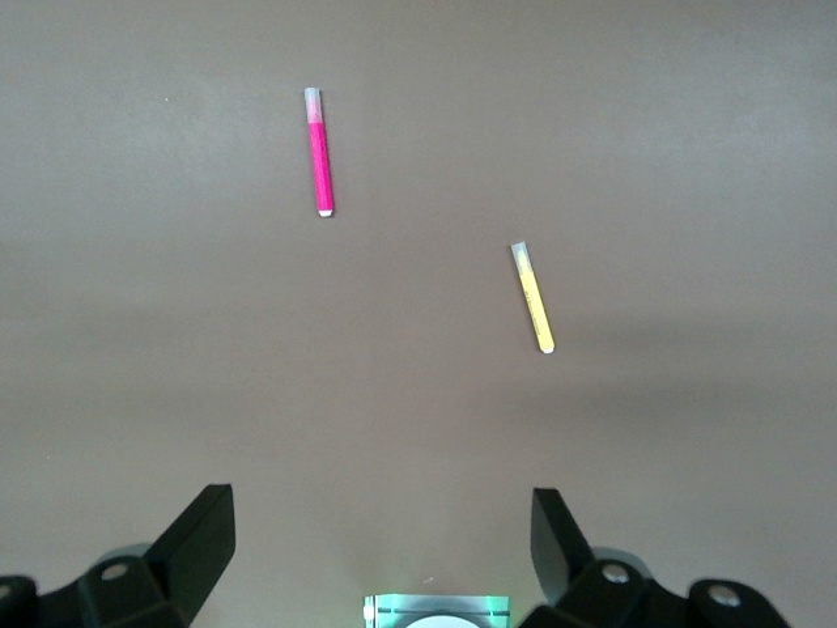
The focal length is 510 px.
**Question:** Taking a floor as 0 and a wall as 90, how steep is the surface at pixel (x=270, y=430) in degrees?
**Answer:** 0 deg

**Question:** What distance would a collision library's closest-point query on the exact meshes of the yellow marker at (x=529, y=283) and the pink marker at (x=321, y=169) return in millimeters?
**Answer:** 202 mm

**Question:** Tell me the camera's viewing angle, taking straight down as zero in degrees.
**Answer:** 12 deg

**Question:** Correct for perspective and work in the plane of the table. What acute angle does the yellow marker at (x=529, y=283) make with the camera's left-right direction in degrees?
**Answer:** 72 deg

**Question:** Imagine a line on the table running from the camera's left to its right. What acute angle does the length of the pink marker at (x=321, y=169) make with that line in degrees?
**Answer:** 85 deg

